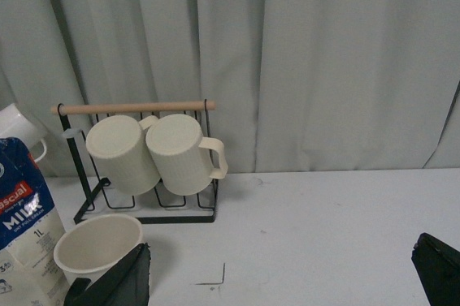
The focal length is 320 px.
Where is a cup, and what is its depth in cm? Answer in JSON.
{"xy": [178, 144], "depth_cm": 41.7}
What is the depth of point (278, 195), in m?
0.576
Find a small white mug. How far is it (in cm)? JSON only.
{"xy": [91, 247], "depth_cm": 39.8}
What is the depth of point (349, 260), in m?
0.439
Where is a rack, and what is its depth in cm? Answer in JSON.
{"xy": [196, 209], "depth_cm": 53.5}
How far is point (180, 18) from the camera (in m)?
0.456
